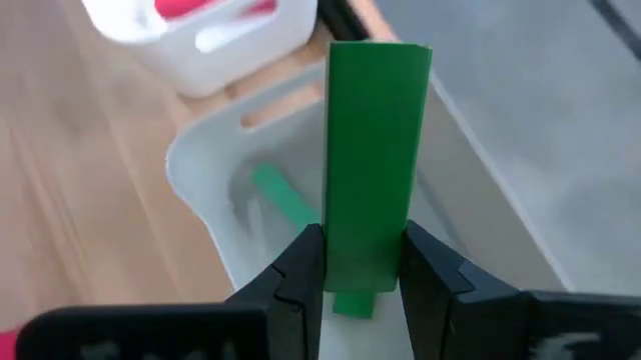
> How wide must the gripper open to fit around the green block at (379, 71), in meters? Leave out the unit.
0.024
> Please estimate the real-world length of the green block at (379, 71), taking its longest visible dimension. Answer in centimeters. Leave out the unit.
7.0
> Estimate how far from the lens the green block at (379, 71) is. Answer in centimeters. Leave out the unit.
8.0
